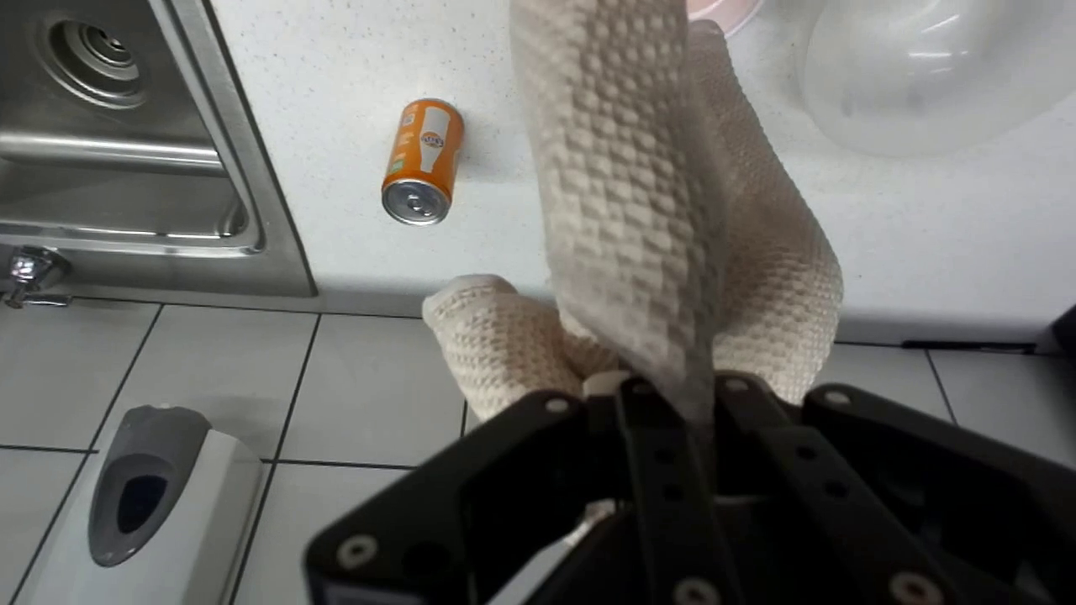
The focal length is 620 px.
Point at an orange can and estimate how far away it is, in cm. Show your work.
Location: (420, 175)
Edges: (391, 155), (455, 167)
Apparent span = sqrt((455 - 391)**2 + (167 - 155)**2) = 65 px
Physical span ~ 5.3 cm
Depth = focal length * physical span / apparent span = 620 * 5.3 / 65 = 50.6 cm
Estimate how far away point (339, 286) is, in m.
0.773
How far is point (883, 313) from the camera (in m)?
0.752
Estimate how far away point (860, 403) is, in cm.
11.8
